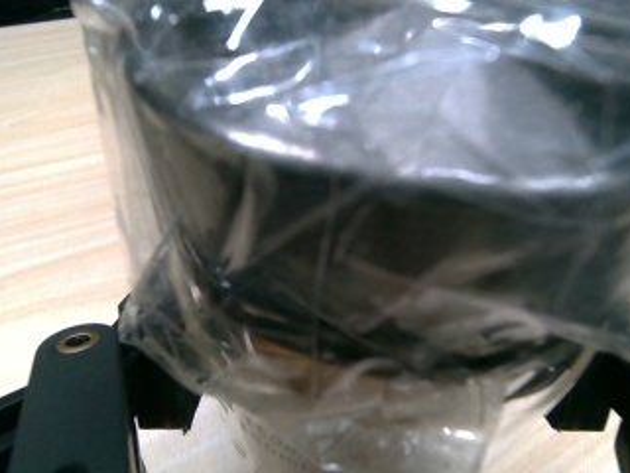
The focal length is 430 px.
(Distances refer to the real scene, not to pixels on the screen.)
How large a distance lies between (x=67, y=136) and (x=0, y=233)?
0.084 meters

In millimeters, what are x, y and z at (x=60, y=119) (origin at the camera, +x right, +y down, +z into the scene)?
(-173, -80, 289)

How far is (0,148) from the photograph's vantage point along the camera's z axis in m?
0.265

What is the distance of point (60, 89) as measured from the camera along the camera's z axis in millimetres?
314

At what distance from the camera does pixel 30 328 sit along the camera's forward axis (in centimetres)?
18.5

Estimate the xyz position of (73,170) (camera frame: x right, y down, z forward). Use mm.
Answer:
(-144, -40, 255)

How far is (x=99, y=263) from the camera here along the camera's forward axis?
21.1cm

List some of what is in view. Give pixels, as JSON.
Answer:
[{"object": "film-wrapped dark-lidded cup", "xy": [375, 247]}]

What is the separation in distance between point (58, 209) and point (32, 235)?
0.79 inches

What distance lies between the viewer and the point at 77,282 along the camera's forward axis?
20.2cm

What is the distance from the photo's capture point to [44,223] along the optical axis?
0.740 ft

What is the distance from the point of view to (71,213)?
0.232 meters

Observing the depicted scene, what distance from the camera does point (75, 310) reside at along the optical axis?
0.192 metres
